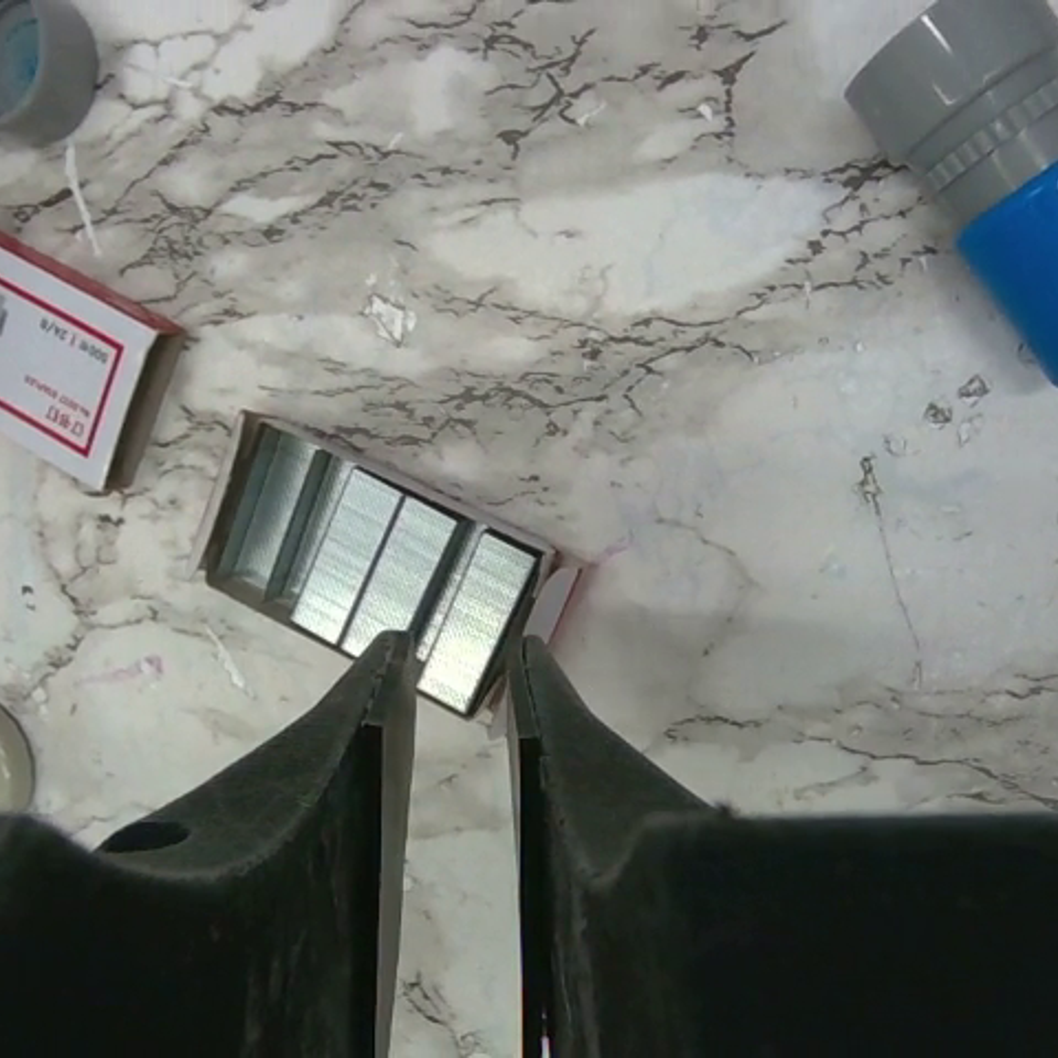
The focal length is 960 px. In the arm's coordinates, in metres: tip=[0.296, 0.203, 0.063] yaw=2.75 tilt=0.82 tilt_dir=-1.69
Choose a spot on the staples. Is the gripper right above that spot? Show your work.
Staples: at (382, 565)
Going straight down, the gripper lands at: (538, 608)
Offset right in the image ≈ -0.034 m
Offset up in the image ≈ 0.007 m
Image right, in the arm's axes = (cos(yaw), sin(yaw)) = (cos(2.75), sin(2.75)) = (-0.924, 0.382)
Image up, in the arm's axes = (-sin(yaw), cos(yaw)) = (-0.382, -0.924)
Move = offset right × image right + offset up × image up = -0.034 × (-0.924, 0.382) + 0.007 × (-0.382, -0.924) = (0.029, -0.019) m
New position = tip + move = (0.296, 0.203) + (0.029, -0.019) = (0.325, 0.184) m
Length of the move = √(0.029² + (-0.019)²) = 0.035 m
Lined up (within 0.02 m)? 0.035 ≥ 0.02, so no
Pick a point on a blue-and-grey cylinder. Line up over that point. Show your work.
Blue-and-grey cylinder: at (1039, 179)
Going straight down, the gripper lands at: (538, 608)
Offset right in the image ≈ 0.082 m
Offset up in the image ≈ 0.071 m
Image right, in the arm's axes = (cos(yaw), sin(yaw)) = (cos(2.75), sin(2.75)) = (-0.924, 0.382)
Image up, in the arm's axes = (-sin(yaw), cos(yaw)) = (-0.382, -0.924)
Move = offset right × image right + offset up × image up = 0.082 × (-0.924, 0.382) + 0.071 × (-0.382, -0.924) = (-0.103, -0.034) m
New position = tip + move = (0.296, 0.203) + (-0.103, -0.034) = (0.193, 0.169) m
Length of the move = √((-0.103)² + (-0.034)²) = 0.108 m
Lined up before moving (within 0.02 m)? 0.108 ≥ 0.02, so no
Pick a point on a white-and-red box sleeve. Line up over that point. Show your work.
White-and-red box sleeve: at (29, 340)
Going straight down, the gripper lands at: (538, 608)
Offset right in the image ≈ -0.113 m
Offset up in the image ≈ 0.057 m
Image right, in the arm's axes = (cos(yaw), sin(yaw)) = (cos(2.75), sin(2.75)) = (-0.924, 0.382)
Image up, in the arm's axes = (-sin(yaw), cos(yaw)) = (-0.382, -0.924)
Move = offset right × image right + offset up × image up = -0.113 × (-0.924, 0.382) + 0.057 × (-0.382, -0.924) = (0.083, -0.096) m
New position = tip + move = (0.296, 0.203) + (0.083, -0.096) = (0.379, 0.107) m
Length of the move = √(0.083² + (-0.096)²) = 0.127 m
Lined up before moving (within 0.02 m)? 0.127 ≥ 0.02, so no
